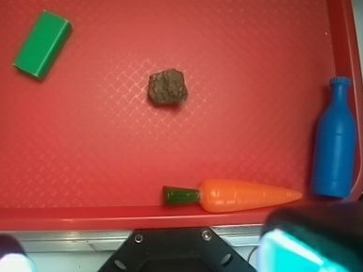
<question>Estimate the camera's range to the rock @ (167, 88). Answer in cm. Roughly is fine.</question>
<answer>29 cm</answer>
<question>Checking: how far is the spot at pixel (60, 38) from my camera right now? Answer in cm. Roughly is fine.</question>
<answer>28 cm</answer>
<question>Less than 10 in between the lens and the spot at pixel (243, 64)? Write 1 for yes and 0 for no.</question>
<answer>0</answer>
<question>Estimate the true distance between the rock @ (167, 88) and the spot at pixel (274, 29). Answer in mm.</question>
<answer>125 mm</answer>
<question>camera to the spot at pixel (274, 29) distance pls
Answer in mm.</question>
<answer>316 mm</answer>
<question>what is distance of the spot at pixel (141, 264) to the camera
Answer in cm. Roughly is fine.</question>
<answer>26 cm</answer>
